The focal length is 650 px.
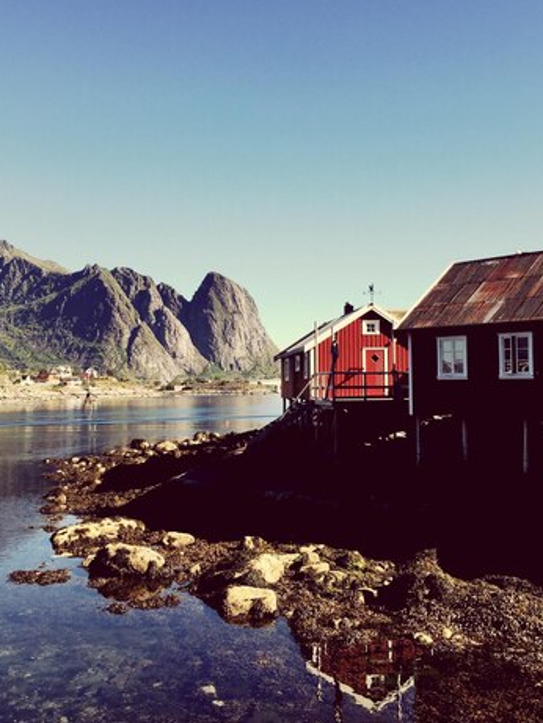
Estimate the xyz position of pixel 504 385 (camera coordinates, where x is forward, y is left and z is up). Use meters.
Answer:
(23.94, -8.69, -0.88)

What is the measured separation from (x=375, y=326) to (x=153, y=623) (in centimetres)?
2427

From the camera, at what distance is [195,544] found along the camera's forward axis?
82.5ft

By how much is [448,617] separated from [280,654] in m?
4.65

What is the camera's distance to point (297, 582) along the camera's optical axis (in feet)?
66.4

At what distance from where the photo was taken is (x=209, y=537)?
2623 cm

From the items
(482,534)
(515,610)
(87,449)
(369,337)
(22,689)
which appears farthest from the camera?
(87,449)

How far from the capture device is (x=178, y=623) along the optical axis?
17.8m

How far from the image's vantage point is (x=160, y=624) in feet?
58.2

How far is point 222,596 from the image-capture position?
18977 mm

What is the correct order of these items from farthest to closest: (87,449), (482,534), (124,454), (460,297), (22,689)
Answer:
(87,449), (124,454), (460,297), (482,534), (22,689)

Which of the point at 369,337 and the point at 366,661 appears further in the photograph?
the point at 369,337

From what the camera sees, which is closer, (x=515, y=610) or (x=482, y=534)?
(x=515, y=610)

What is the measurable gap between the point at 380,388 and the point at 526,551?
52.1 feet

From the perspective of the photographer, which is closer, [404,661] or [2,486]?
[404,661]

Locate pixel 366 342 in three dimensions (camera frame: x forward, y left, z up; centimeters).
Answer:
(3808, -563, 111)

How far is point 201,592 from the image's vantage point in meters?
20.2

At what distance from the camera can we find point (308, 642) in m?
16.2

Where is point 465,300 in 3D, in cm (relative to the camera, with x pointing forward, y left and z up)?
(2641, -799, 252)

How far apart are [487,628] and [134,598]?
33.7 ft

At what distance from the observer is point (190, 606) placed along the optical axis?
62.7ft

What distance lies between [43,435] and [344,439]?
5430 centimetres

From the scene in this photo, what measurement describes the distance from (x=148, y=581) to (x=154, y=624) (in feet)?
12.1
